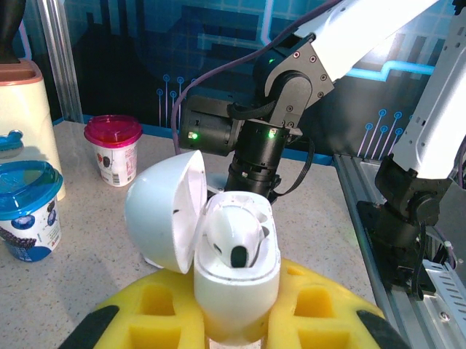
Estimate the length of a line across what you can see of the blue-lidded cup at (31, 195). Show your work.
Real span ≈ 13.1 cm
Edges: (31, 160), (31, 262)
Span in the image = 262 - 160 = 102 px
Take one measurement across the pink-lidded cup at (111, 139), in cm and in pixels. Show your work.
Real span ≈ 12.4 cm
Edges: (106, 182), (115, 115)
Span in the image = √((115 - 106)² + (182 - 115)²) = 68 px
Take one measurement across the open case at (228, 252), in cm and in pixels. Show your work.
Real span ≈ 4.4 cm
Edges: (149, 168), (274, 301)
Span in the image = √((274 - 149)² + (301 - 168)²) = 183 px
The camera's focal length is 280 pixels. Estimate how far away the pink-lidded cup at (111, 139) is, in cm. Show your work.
Depth = focal length × real span / span in the image = 280 × 12.4 / 68 = 51.1 cm
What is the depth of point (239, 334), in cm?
6.4
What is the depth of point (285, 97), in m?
0.27
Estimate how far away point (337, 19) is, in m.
0.26
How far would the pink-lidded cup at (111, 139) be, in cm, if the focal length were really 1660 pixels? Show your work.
Depth = focal length × real span / span in the image = 1660 × 12.4 / 68 = 302.7 cm
